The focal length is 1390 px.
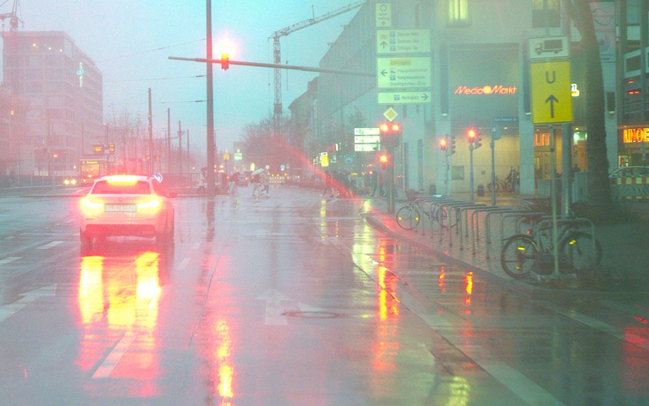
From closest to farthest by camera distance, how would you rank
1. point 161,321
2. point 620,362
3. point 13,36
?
point 620,362 → point 161,321 → point 13,36

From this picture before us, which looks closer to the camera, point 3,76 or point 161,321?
point 161,321

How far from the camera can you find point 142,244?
29.0m

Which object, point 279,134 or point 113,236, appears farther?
point 279,134

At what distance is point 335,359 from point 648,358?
3232cm

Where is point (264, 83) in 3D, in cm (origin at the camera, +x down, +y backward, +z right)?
(-437, -5112, -219)

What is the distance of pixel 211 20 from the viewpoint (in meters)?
50.9

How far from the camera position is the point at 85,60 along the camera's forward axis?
50.8m

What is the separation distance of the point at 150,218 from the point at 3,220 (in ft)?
76.0

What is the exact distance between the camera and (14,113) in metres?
50.6

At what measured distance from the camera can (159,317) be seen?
2888 cm

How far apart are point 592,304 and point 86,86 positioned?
3561 centimetres

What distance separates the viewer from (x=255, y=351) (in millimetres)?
51230

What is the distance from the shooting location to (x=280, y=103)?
168 feet

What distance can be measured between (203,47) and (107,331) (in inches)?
917

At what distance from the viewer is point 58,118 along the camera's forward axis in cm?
5079

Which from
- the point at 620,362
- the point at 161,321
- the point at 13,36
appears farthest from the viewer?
the point at 13,36

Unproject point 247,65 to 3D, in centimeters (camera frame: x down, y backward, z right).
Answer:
(-501, -5108, -283)

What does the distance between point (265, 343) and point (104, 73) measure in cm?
1153

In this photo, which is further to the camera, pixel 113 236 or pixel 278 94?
pixel 278 94

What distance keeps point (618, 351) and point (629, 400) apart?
722mm

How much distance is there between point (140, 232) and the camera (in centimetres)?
2890

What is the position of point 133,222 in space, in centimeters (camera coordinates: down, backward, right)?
(40, -2887, -397)
